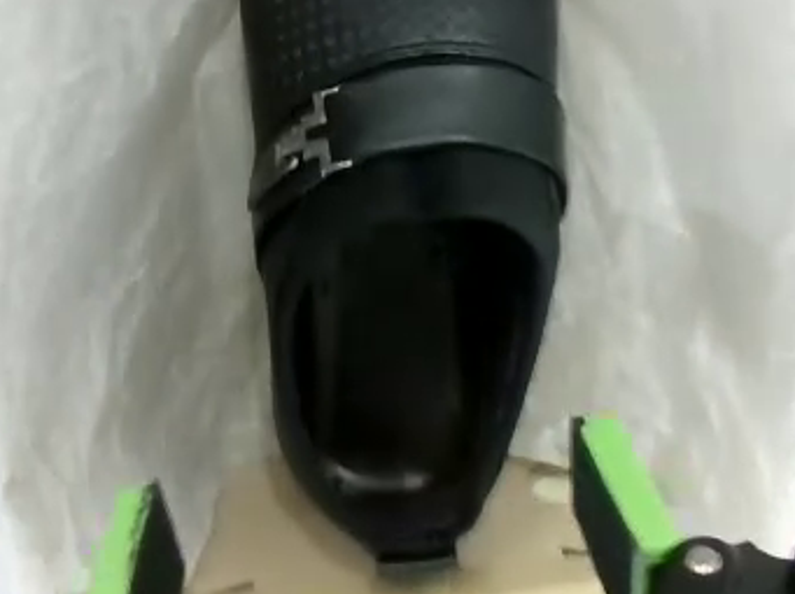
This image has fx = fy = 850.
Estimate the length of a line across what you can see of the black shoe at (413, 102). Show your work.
Actual size ≈ 7.9 cm
Endpoints: (253, 109), (553, 97)
Apparent size = sqrt((553 - 253)^2 + (109 - 97)^2) = 300 px
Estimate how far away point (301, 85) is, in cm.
21.2
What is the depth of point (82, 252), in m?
0.207
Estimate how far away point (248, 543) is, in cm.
25.3
